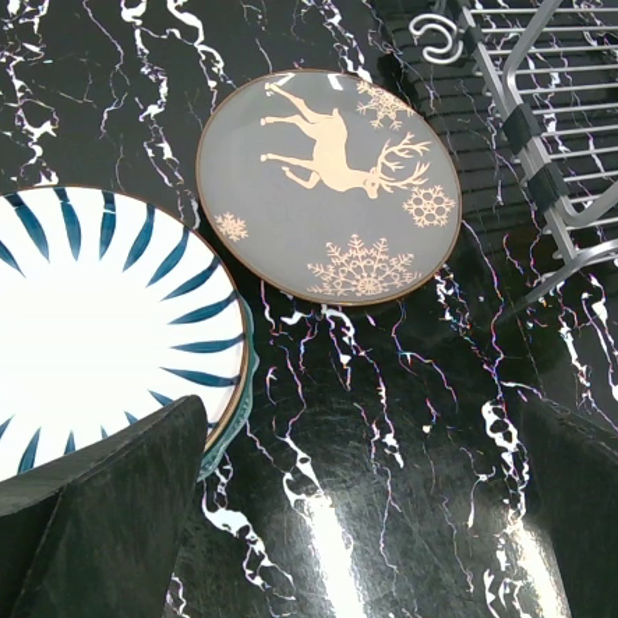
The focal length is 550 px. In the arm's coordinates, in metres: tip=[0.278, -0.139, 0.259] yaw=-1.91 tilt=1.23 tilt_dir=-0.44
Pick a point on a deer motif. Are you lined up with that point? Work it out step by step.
Deer motif: pixel (328, 168)
Going straight down, the gripper lands at: (271, 486)
Gap right in the picture ≈ 0.026 m
Gap up in the picture ≈ 0.254 m
Picture right, in the arm's axes = (cos(yaw), sin(yaw)) = (cos(-1.91), sin(-1.91)) = (-0.333, -0.943)
Picture up, in the arm's axes = (-sin(yaw), cos(yaw)) = (0.943, -0.333)
Move = gap right × picture right + gap up × picture up = 0.026 × (-0.333, -0.943) + 0.254 × (0.943, -0.333) = (0.231, -0.109) m
Target = tip + move = (0.278, -0.139) + (0.231, -0.109) = (0.509, -0.248) m
Length of the move = √(0.231² + (-0.109)²) = 0.255 m
Lined up (within 0.02 m)? 0.255 ≥ 0.02, so no
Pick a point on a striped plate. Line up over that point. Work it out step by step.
Striped plate: pixel (81, 310)
Going straight down, the gripper lands at: (271, 486)
Gap right in the picture ≈ -0.129 m
Gap up in the picture ≈ 0.099 m
Picture right, in the arm's axes = (cos(yaw), sin(yaw)) = (cos(-1.91), sin(-1.91)) = (-0.333, -0.943)
Picture up, in the arm's axes = (-sin(yaw), cos(yaw)) = (0.943, -0.333)
Move = gap right × picture right + gap up × picture up = -0.129 × (-0.333, -0.943) + 0.099 × (0.943, -0.333) = (0.136, 0.089) m
Target = tip + move = (0.278, -0.139) + (0.136, 0.089) = (0.414, -0.050) m
Length of the move = √(0.136² + 0.089²) = 0.163 m
Lined up already (within 0.02 m)? 0.163 ≥ 0.02, so no
